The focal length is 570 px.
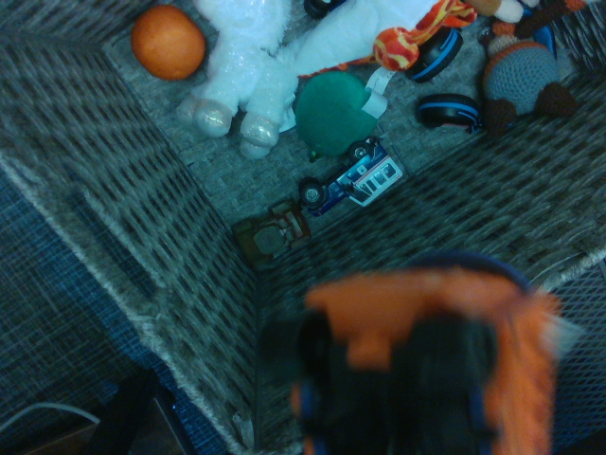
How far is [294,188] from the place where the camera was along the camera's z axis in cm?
51.1

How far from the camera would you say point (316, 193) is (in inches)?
19.12

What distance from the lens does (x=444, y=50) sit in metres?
0.44

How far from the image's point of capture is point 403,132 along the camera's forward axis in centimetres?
50.4

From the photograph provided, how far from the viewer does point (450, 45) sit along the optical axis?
0.44 meters

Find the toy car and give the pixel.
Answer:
(417, 365)
